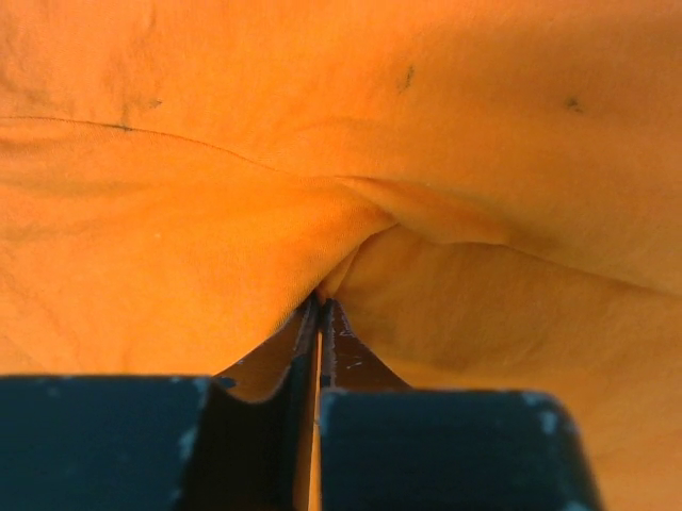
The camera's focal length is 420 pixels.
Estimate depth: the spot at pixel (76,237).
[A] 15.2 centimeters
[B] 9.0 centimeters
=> A
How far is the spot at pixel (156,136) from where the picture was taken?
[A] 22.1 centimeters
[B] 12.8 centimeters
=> B
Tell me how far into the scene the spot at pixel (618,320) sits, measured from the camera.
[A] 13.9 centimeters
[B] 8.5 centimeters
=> A
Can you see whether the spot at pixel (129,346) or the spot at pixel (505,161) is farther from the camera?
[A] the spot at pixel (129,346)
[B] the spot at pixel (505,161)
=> A
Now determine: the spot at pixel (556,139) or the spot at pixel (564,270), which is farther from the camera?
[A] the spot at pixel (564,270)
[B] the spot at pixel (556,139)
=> A
